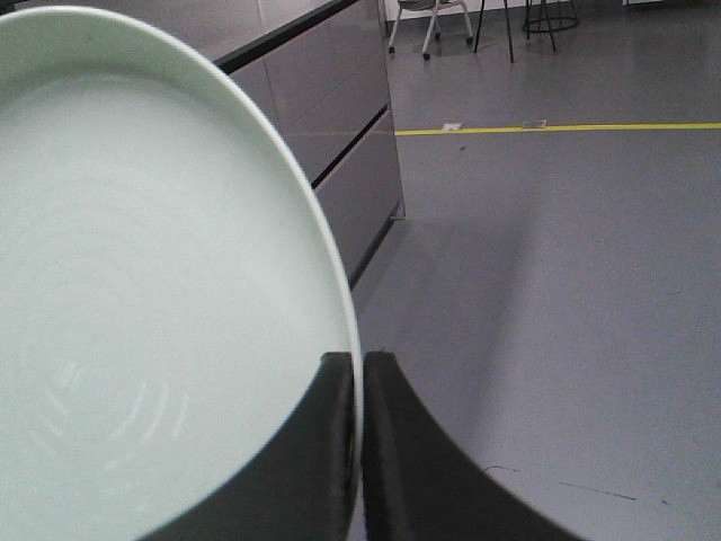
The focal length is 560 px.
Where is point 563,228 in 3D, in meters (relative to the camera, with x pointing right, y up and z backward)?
(0.759, 0.100, -2.072)

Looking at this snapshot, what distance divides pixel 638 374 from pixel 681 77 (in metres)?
2.462

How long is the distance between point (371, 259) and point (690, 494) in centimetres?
125.5

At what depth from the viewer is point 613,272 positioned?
70.82 inches

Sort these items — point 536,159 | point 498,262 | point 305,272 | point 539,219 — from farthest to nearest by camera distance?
point 536,159
point 539,219
point 498,262
point 305,272

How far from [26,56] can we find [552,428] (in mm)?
1390

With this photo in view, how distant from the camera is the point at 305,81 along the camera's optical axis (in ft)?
4.892

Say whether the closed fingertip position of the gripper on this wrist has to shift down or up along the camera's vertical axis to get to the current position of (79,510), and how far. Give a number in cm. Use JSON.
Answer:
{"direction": "down", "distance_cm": 4.2}

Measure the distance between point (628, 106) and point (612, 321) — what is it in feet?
5.911

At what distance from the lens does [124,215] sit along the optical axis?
6.29 inches

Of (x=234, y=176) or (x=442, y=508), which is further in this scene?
(x=234, y=176)

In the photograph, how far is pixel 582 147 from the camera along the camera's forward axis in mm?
2629

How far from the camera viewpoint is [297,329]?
14.3cm

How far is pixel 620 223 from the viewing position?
6.654 feet

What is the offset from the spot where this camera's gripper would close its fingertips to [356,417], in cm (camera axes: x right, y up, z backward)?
(-0.1, 0.1, 1.9)

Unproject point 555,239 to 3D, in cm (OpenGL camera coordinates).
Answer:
(71.1, 5.7, -201.7)

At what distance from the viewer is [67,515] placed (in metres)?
0.159

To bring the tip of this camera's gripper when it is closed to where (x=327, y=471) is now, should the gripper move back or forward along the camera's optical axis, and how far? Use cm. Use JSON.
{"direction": "back", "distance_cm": 4.7}

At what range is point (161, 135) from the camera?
0.157 metres

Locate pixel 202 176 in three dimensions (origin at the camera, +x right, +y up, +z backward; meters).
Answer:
(-0.043, 0.022, -0.155)

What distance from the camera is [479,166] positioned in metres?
2.649

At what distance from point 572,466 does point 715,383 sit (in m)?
0.442

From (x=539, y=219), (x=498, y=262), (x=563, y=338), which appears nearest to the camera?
(x=563, y=338)

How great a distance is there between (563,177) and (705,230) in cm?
63.2

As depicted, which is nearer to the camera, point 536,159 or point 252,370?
point 252,370

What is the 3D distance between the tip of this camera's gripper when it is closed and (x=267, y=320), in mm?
39

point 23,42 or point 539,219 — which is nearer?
point 23,42
